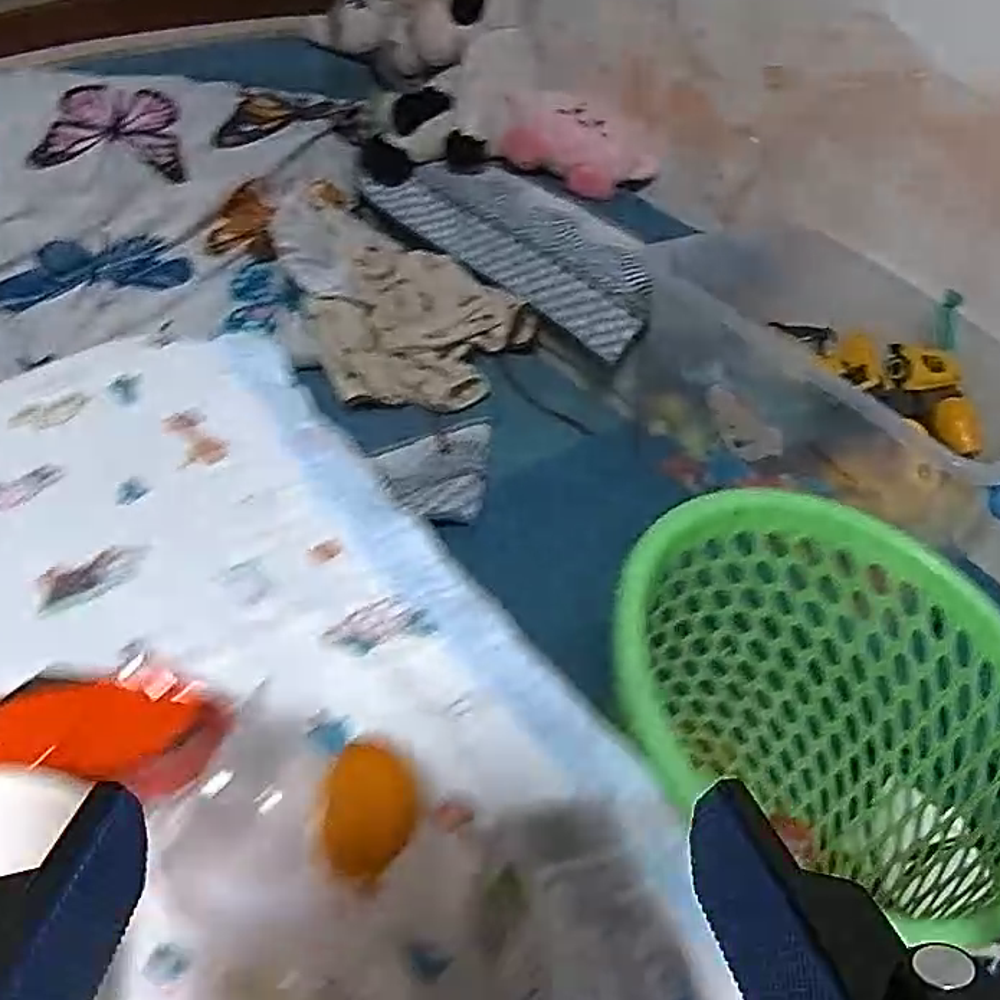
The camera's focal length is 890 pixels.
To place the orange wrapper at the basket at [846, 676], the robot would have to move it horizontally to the right in the image.
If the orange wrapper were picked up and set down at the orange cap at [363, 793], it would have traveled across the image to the right.
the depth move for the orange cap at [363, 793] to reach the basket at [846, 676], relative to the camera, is farther
